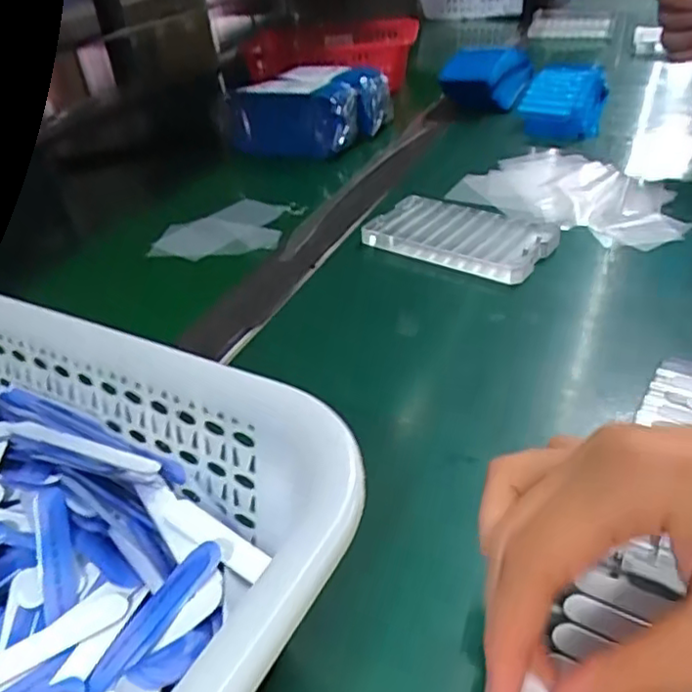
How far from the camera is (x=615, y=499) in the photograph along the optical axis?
0.541 feet

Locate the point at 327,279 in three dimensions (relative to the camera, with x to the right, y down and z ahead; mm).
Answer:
(-12, -46, 442)

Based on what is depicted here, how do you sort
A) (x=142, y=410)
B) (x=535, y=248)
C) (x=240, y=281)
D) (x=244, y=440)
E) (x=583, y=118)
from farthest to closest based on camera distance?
(x=583, y=118), (x=240, y=281), (x=535, y=248), (x=142, y=410), (x=244, y=440)

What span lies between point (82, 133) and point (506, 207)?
52.86 inches

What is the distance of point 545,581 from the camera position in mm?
169

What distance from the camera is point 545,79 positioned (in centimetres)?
68.6

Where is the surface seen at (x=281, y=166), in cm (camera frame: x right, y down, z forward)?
(-6.4, -17.7, 63.6)

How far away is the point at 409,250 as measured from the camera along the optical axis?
0.450m

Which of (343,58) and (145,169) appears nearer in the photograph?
(343,58)

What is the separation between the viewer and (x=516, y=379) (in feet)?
1.211

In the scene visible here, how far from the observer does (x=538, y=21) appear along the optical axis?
3.135 ft

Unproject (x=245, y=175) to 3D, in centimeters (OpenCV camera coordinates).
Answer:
(-10.3, -17.6, 66.7)

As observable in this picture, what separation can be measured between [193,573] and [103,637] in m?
0.033

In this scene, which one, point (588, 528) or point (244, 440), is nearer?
point (588, 528)

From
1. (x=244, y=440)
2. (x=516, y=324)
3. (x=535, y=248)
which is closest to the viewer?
(x=244, y=440)

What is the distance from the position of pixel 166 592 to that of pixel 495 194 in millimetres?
408

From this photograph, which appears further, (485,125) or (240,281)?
(485,125)

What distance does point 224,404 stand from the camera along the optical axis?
8.60 inches

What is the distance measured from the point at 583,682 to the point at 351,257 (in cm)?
32.9

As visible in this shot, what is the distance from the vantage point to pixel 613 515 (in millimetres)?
165

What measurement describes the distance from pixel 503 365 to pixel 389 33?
62.7cm

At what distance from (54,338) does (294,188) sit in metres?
0.429

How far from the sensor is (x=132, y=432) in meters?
0.247
